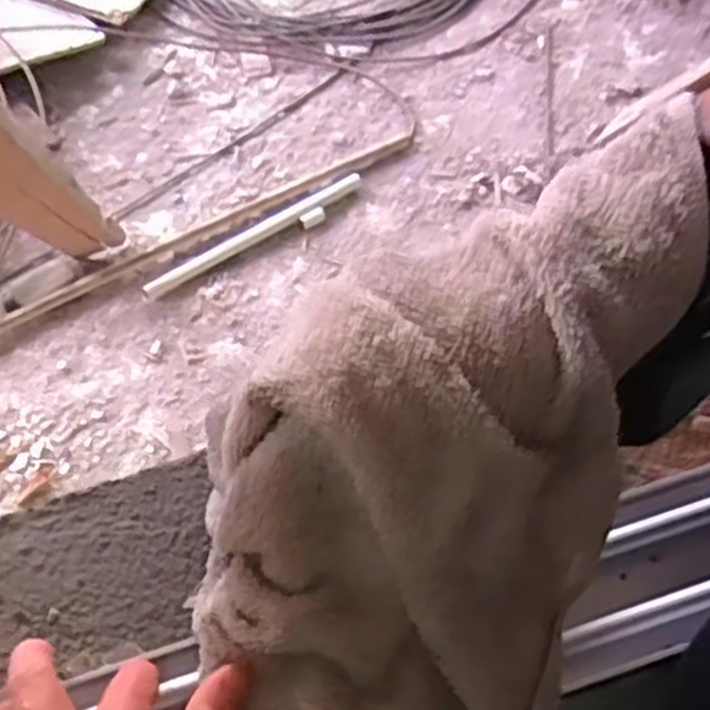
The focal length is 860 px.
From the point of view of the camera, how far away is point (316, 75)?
1.963 meters

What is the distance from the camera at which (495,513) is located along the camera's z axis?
275mm

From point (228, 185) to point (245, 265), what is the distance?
21.9 centimetres

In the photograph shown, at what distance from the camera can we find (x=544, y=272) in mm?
271

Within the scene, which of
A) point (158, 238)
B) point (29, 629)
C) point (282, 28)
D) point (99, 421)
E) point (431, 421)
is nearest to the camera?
point (431, 421)

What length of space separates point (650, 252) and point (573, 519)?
92mm

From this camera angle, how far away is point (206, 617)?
1.004 ft

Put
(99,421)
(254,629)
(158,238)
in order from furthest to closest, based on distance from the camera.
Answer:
(158,238) → (99,421) → (254,629)

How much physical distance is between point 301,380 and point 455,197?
5.192ft

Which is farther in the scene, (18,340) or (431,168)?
(431,168)

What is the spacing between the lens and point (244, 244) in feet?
5.557

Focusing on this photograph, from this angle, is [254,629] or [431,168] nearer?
[254,629]

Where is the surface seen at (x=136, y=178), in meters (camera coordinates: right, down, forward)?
(-0.464, -0.365, 1.822)

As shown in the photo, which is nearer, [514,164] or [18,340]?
[18,340]

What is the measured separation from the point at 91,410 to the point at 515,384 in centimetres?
134.3

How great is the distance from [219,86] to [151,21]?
24.1 cm

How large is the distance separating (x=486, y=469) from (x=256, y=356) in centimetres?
135.7

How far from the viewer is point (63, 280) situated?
1.640 metres

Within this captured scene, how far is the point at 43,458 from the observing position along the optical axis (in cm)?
143.5

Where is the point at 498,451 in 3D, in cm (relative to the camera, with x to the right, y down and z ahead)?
(4.2, 3.0, 26.2)

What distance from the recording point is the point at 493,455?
262 millimetres

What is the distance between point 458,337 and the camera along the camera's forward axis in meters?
0.270

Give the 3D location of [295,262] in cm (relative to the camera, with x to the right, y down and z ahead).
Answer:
(-12.2, -17.3, 171.1)
